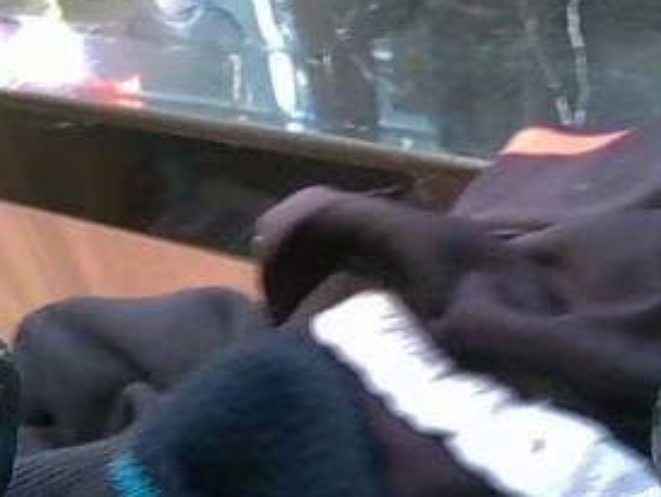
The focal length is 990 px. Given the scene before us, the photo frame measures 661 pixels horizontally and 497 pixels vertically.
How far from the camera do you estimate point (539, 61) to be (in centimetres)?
48.4

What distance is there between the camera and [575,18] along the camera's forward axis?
1.660 feet

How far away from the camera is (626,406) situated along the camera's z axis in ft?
0.395

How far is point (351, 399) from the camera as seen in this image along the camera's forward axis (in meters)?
0.134

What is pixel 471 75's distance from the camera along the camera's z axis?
0.489m

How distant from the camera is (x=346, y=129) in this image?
481 mm

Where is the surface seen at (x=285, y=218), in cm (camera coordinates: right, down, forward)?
(-0.8, -0.5, 17.1)

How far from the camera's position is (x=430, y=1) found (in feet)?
1.813

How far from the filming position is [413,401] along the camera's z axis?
135mm

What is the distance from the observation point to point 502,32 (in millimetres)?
510

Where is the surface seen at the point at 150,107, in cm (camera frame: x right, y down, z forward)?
(-10.2, -7.9, 55.0)
